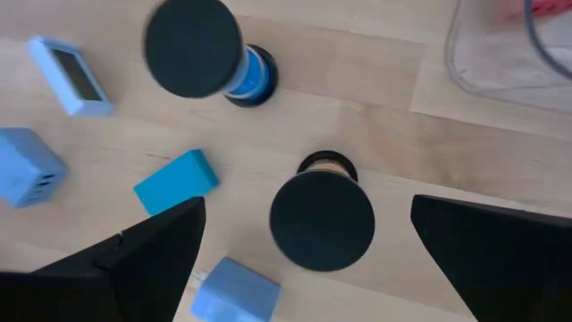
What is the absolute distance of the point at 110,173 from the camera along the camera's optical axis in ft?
0.840

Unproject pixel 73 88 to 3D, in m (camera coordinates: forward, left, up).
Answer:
(0.218, 0.160, 0.054)

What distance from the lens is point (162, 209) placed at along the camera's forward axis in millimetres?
233

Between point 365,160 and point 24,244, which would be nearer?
point 365,160

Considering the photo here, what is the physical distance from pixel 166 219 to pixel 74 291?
0.035 meters

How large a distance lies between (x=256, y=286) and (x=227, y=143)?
0.114 m

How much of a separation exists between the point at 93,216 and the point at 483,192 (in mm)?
324

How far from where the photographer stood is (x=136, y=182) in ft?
0.829

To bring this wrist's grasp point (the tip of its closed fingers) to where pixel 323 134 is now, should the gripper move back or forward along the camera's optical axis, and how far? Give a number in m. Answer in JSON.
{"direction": "forward", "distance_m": 0.111}

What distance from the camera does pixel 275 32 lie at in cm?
21.7

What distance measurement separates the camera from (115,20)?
23.8 cm

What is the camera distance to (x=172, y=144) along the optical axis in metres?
0.242

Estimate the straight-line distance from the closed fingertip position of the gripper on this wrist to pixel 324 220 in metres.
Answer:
0.021

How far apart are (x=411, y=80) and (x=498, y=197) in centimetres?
10.3

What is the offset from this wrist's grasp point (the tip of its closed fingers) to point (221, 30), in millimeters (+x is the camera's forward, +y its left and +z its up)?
(16, 38, 74)

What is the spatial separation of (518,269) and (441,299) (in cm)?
18.7

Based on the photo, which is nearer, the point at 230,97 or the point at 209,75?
the point at 209,75

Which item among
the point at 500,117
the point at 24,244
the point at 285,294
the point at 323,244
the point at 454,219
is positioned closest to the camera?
the point at 454,219

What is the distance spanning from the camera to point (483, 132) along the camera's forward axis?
0.660 feet

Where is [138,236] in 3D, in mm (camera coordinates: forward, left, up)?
(73, 37, -19)

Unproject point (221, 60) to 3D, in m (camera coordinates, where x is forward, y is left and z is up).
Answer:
(0.126, 0.028, 0.043)

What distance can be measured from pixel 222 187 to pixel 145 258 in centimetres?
17.1

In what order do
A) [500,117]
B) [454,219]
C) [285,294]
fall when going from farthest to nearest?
1. [285,294]
2. [500,117]
3. [454,219]

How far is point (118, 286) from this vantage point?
60mm

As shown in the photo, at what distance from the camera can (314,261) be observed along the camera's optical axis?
128 millimetres

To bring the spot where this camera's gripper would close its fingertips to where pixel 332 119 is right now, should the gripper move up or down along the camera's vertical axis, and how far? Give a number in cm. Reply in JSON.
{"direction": "up", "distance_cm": 4.9}

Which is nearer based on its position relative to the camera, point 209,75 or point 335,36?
point 209,75
